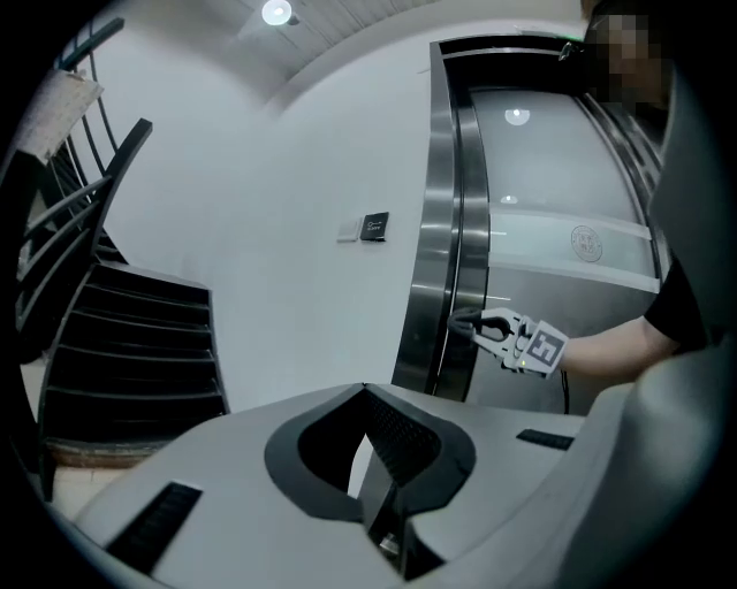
pixel (518, 347) z distance from camera (metres) = 0.243
pixel (259, 300) z distance from camera (metres) = 0.796
pixel (266, 162) z distance from camera (metres) = 1.122
pixel (247, 366) z distance from camera (metres) = 0.755
pixel (222, 199) z distance from camera (metres) = 1.355
pixel (423, 152) z distance from camera (metres) = 0.511
camera depth of pixel (387, 158) (metres) = 0.588
